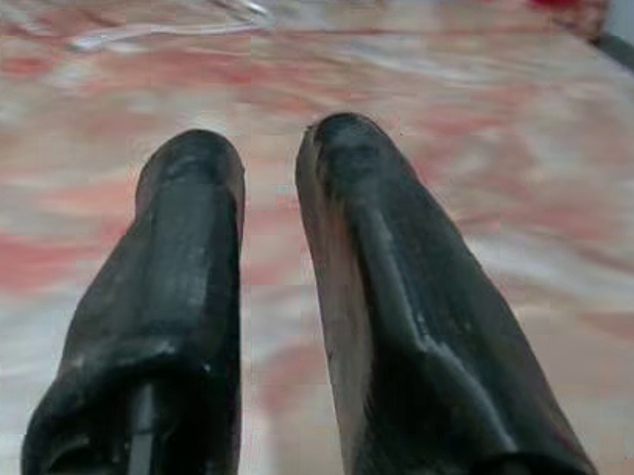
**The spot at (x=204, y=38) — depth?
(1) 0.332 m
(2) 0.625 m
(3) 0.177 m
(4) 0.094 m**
2

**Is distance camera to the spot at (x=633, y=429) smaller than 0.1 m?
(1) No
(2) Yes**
1

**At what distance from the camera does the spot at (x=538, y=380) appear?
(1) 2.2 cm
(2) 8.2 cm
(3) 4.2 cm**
2

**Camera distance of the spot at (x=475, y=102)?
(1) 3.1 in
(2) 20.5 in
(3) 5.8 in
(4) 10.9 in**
2

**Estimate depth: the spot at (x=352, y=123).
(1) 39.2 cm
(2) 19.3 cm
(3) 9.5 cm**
3

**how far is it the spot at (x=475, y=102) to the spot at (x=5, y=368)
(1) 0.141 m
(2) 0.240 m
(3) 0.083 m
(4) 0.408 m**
4

